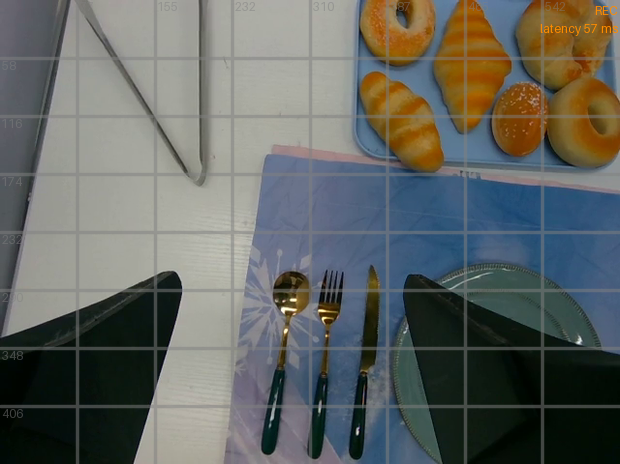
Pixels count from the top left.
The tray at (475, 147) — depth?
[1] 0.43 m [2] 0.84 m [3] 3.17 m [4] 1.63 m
[1] 0.43 m
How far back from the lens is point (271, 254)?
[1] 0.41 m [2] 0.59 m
[1] 0.41 m
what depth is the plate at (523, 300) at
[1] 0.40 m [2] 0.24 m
[1] 0.40 m
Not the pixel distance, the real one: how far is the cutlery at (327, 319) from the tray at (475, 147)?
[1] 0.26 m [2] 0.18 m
[1] 0.26 m
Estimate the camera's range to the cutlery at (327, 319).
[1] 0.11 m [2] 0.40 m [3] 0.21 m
[2] 0.40 m
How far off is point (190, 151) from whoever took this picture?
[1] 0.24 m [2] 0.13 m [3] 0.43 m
[3] 0.43 m
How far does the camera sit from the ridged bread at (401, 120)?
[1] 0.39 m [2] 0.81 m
[1] 0.39 m
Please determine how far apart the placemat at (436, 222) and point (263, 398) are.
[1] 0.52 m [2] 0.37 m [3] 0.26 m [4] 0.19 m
[3] 0.26 m
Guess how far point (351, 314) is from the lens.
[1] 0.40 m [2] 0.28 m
[1] 0.40 m
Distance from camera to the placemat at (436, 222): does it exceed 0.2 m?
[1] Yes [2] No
[1] Yes
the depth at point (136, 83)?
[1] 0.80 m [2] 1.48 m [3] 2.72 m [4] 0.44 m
[4] 0.44 m
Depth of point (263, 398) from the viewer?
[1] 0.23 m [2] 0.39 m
[2] 0.39 m
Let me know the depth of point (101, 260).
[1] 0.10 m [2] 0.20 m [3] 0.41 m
[3] 0.41 m
